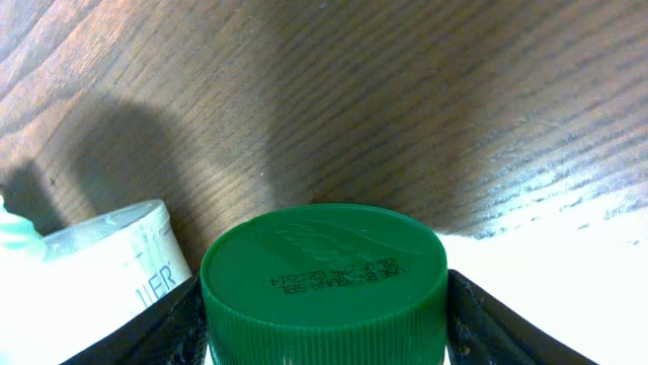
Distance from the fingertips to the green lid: 20 mm.
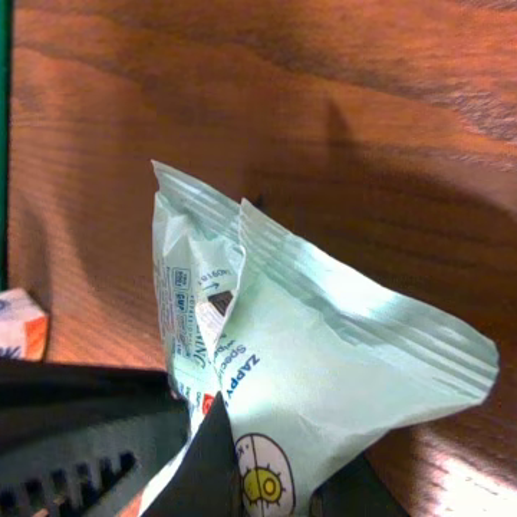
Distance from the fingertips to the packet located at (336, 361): 30 mm.
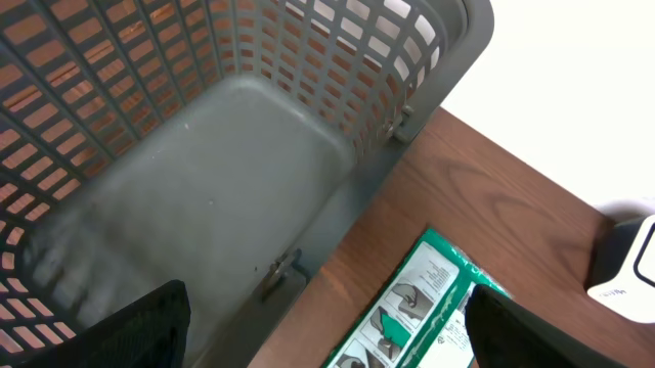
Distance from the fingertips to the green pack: 343 mm.
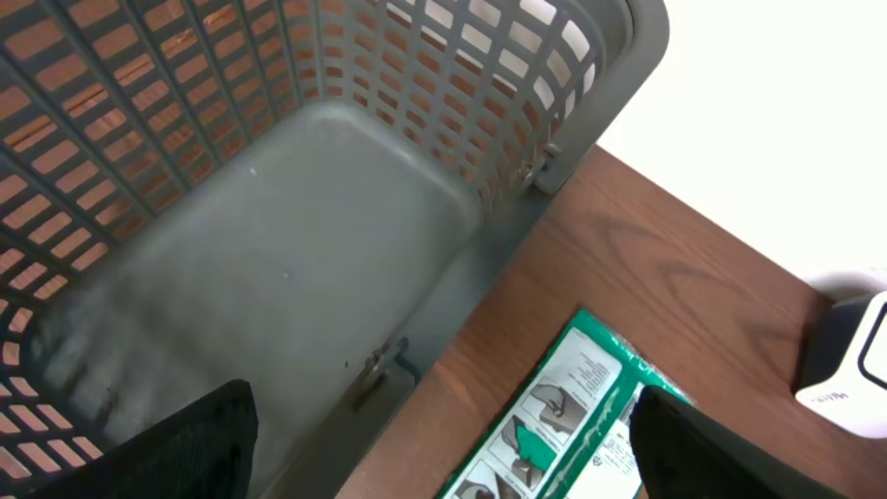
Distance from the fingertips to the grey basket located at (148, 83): 337 mm.
